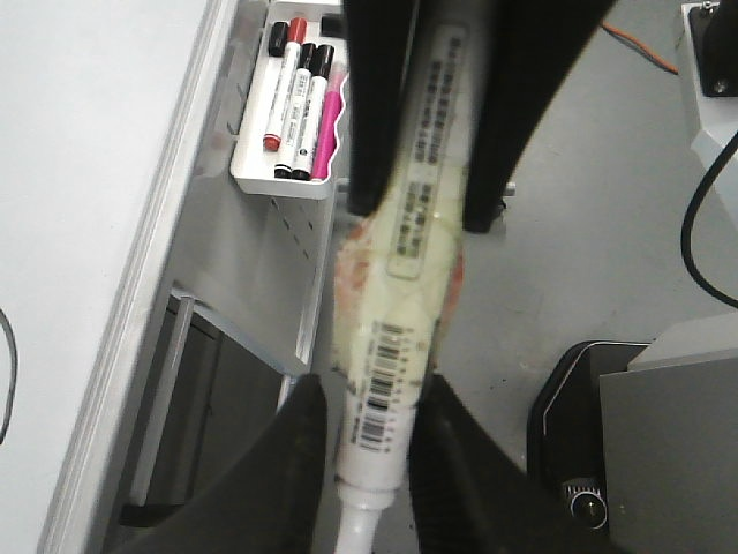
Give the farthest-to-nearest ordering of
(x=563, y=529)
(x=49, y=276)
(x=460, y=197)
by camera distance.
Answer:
1. (x=49, y=276)
2. (x=460, y=197)
3. (x=563, y=529)

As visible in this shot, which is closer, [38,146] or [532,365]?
[38,146]

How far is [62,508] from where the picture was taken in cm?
24.4

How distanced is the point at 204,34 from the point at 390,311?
303 millimetres

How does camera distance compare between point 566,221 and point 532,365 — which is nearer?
point 532,365

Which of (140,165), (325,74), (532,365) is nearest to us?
(140,165)

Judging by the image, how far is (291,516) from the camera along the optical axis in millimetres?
81

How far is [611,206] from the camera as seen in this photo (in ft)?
3.810

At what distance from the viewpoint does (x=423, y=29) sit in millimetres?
94

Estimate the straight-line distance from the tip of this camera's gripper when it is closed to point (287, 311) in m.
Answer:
0.512

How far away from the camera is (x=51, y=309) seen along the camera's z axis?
25.6 cm

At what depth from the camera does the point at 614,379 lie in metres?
0.804

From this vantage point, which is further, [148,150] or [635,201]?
[635,201]

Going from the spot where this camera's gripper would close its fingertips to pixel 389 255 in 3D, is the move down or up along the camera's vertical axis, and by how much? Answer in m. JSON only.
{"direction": "up", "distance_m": 0.033}

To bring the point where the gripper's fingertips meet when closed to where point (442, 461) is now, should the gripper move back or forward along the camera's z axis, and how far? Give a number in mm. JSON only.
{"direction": "back", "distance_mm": 19}

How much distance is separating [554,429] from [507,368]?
17.8 centimetres

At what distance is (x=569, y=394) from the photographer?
903 millimetres

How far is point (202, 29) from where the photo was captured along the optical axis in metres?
0.345

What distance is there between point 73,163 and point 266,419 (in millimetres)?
232

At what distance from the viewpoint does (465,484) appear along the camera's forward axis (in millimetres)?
84

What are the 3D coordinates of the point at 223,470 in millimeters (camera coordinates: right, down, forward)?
(-19, 29, 76)

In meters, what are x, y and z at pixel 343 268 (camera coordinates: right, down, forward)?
(-0.005, 0.003, 0.108)

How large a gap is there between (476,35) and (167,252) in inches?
9.47

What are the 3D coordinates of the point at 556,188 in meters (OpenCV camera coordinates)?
(0.390, -0.137, 1.193)

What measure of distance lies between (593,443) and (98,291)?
771 millimetres

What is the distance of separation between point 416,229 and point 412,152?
1.3 centimetres

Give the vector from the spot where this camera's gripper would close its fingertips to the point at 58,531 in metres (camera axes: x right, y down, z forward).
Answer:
(-0.130, 0.083, 0.124)
